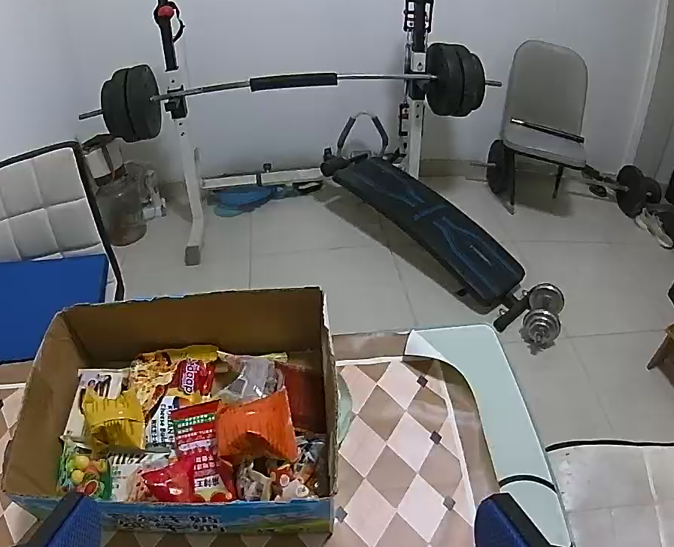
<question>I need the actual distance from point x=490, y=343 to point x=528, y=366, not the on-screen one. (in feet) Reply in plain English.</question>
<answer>In the real scene, point x=490, y=343 and point x=528, y=366 are separated by 3.4 ft, point to point.</answer>
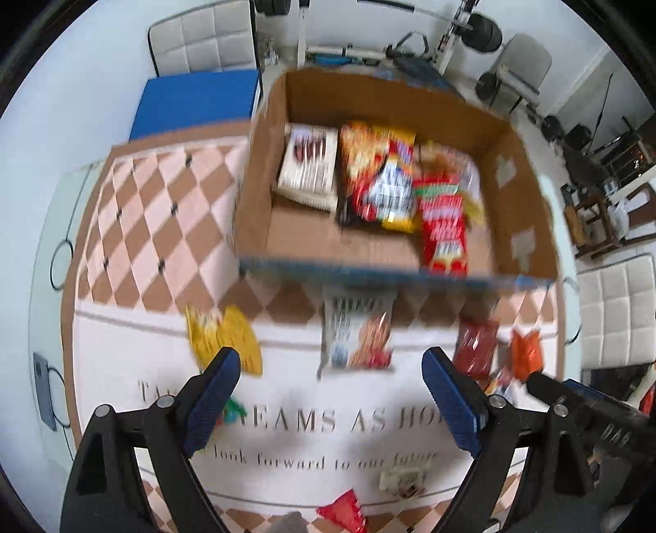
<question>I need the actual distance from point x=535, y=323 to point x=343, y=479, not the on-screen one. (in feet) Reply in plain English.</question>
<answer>In the real scene, point x=535, y=323 and point x=343, y=479 are separated by 1.1 ft, point to point.</answer>
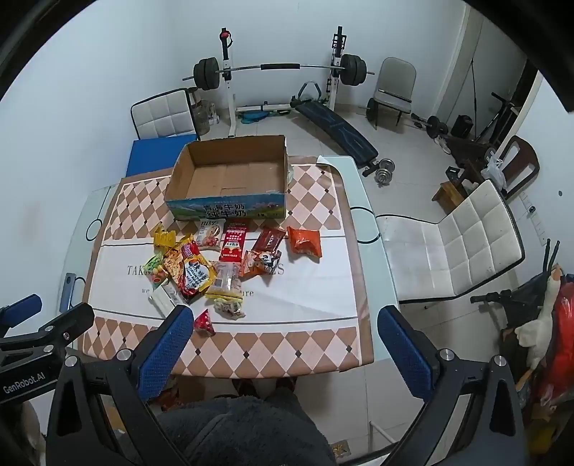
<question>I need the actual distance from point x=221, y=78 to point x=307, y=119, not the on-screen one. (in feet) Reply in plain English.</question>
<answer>In the real scene, point x=221, y=78 and point x=307, y=119 are separated by 3.4 ft, point to point.</answer>
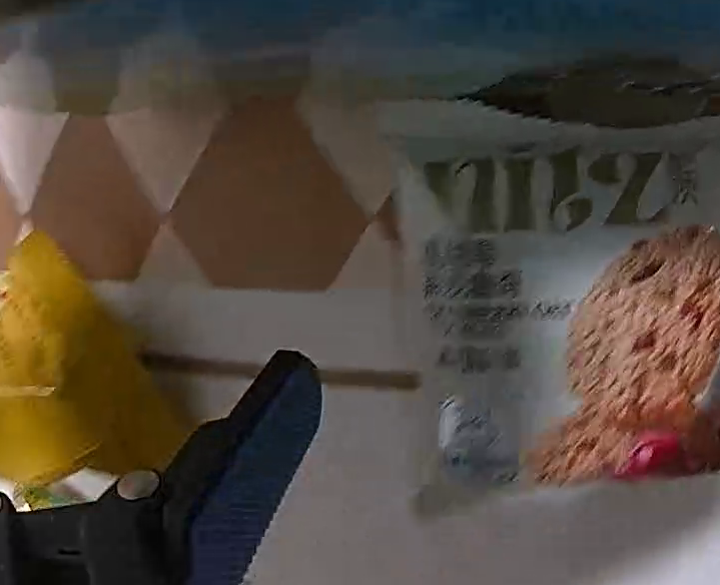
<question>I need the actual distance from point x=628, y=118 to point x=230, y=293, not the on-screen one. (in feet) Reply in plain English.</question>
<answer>In the real scene, point x=628, y=118 and point x=230, y=293 are separated by 0.3 ft, point to point.</answer>
